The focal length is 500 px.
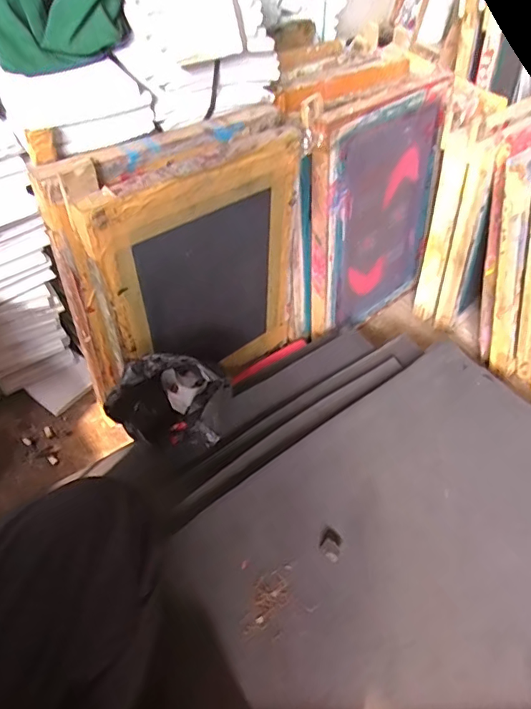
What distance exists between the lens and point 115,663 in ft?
1.441

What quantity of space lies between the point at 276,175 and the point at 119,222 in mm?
259

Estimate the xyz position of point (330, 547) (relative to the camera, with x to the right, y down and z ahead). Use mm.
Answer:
(84, 248, 647)

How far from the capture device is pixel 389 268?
1.068m

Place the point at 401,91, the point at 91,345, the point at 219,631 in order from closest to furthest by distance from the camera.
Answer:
the point at 219,631 < the point at 91,345 < the point at 401,91

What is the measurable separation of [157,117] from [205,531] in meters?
0.535

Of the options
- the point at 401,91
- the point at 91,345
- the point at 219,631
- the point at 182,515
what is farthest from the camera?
the point at 401,91

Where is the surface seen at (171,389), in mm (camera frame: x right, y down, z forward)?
(-152, 56, 811)

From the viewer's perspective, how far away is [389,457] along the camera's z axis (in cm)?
74.4

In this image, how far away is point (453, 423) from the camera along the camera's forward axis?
0.809m

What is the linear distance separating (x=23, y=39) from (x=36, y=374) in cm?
53.7

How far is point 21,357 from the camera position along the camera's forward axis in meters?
0.860

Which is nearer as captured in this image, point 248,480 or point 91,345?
point 248,480

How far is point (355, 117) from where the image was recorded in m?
0.790

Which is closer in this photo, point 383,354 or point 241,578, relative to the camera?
point 241,578

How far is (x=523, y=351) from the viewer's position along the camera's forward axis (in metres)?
1.026

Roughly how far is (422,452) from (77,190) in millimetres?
599

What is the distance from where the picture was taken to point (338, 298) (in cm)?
99.7

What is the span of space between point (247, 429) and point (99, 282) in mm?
311

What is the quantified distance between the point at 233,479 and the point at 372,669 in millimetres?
278

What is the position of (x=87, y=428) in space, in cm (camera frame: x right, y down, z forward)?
(-31.1, 13.0, 87.8)

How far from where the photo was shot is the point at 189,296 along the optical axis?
767 mm
